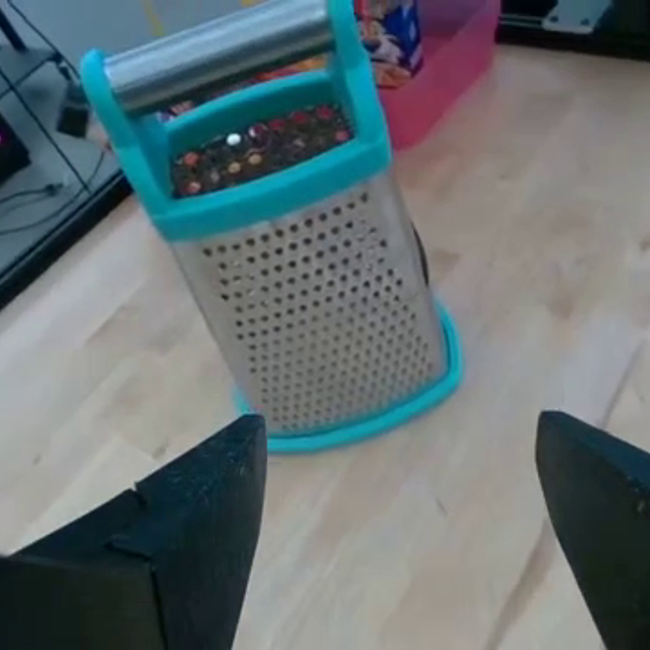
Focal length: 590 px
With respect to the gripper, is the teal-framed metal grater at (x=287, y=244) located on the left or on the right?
left
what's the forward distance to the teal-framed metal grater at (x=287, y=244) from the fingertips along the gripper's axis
6.4 inches
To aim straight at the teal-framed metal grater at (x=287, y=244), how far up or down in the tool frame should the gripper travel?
up: 0.1 inches
